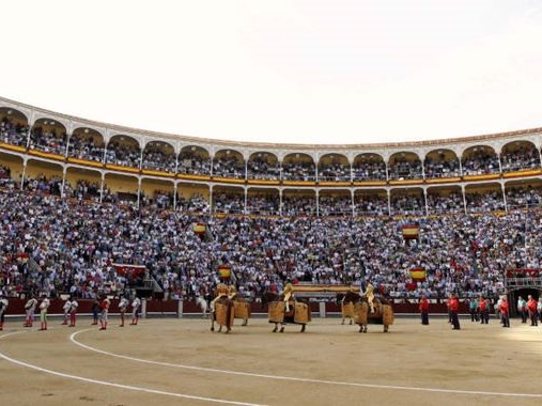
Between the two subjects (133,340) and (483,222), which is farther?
(483,222)

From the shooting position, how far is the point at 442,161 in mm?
49858

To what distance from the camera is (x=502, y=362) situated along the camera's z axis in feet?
31.4

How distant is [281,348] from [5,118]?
132 ft

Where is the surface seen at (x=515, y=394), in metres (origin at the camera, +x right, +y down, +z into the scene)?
(3.29, 2.58, 6.32)

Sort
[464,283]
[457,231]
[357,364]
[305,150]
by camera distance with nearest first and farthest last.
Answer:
[357,364] → [464,283] → [457,231] → [305,150]

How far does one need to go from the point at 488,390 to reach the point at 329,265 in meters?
33.4

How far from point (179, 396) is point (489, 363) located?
6537 mm

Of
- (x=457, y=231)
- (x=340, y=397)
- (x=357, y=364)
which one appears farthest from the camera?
(x=457, y=231)

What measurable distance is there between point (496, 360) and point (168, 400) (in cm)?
728

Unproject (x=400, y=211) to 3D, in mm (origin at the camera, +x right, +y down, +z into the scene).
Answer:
(13107, 814, 47578)

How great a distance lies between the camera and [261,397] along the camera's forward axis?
5999 mm

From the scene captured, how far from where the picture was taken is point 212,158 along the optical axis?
4881 centimetres

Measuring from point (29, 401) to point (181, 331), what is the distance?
12.8 metres

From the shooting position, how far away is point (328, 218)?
47.2 m

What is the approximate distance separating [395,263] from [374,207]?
11323mm

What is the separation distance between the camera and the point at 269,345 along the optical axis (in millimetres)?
13242

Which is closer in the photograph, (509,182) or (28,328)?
(28,328)

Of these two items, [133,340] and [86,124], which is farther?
[86,124]

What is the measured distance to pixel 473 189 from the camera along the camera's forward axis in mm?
48310

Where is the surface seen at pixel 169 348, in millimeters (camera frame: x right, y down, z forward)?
(-2654, 3811, 12219)

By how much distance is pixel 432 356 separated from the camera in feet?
35.3

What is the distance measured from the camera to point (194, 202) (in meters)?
48.4
